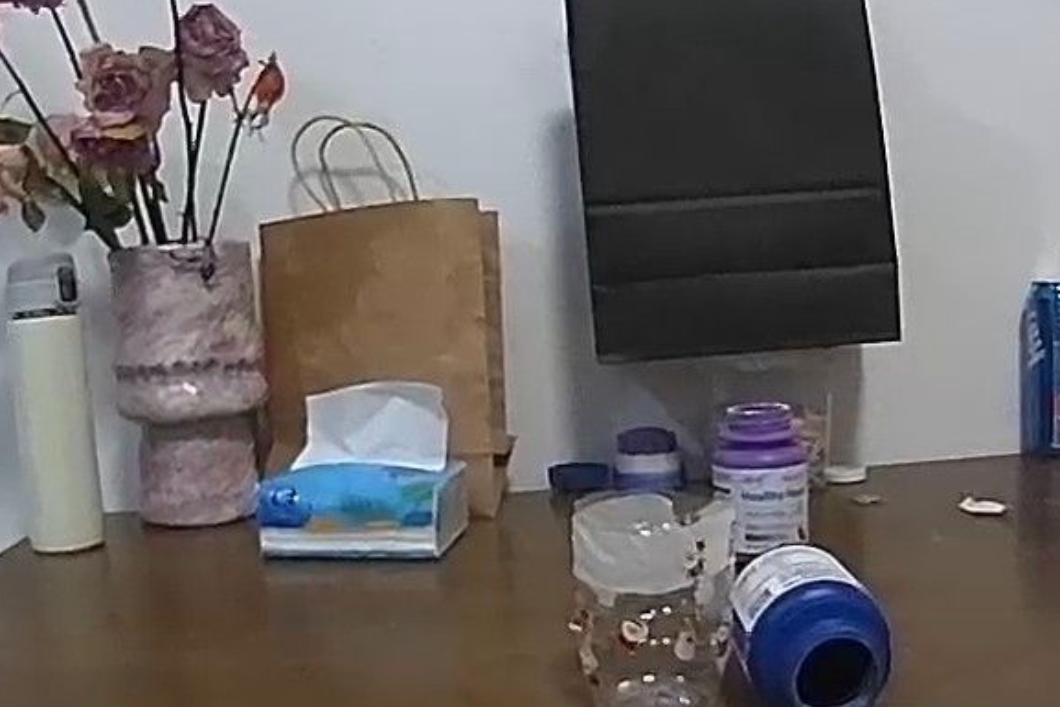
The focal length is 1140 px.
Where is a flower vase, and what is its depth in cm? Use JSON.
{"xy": [191, 375], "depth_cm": 91.6}
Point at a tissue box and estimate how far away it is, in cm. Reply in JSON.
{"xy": [315, 507], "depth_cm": 79.3}
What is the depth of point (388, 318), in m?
0.947
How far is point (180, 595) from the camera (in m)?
0.727
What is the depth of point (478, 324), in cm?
93.1
